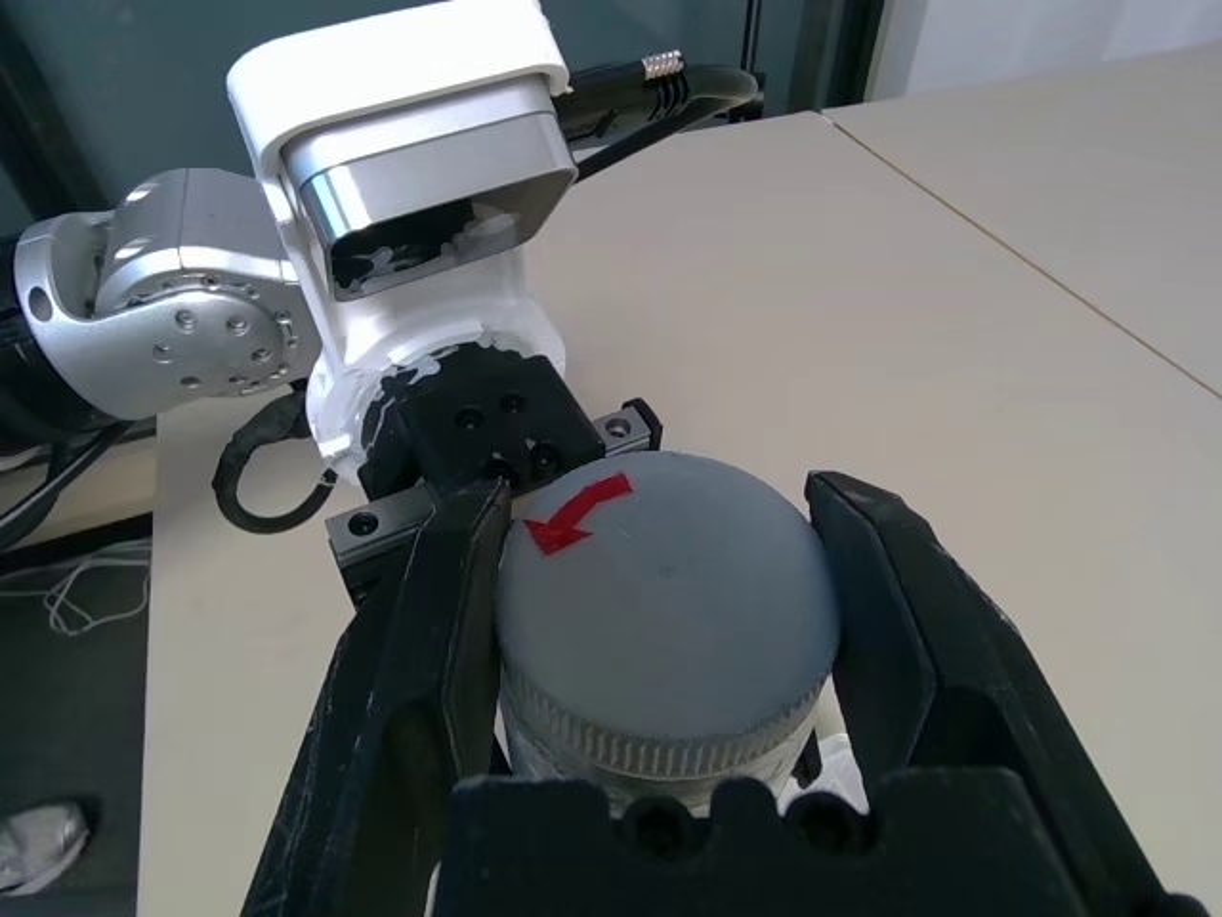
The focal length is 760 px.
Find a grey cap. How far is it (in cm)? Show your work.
Pixel: (669, 595)
Endpoints: (499, 633), (839, 633)
Apparent span = 839 − 499 = 340 px
Physical span ≈ 4.7 cm
Depth = focal length × physical span ÷ apparent span = 760 × 4.7 ÷ 340 = 10.5 cm
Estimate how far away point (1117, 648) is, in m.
0.329
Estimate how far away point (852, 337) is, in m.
0.491
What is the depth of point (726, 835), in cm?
6.1
